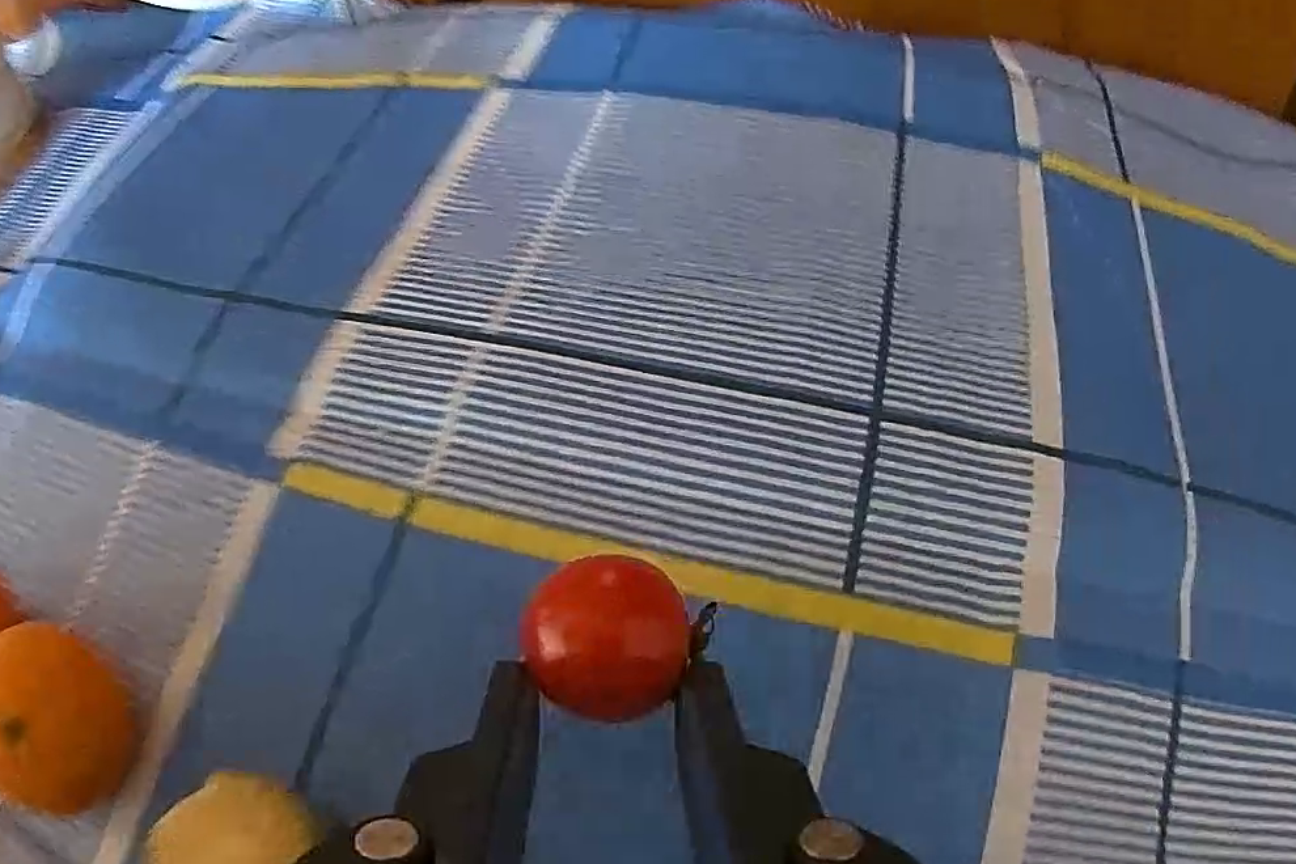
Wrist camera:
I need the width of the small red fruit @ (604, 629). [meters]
0.024 m.
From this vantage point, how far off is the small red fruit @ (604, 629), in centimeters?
11.1 cm.
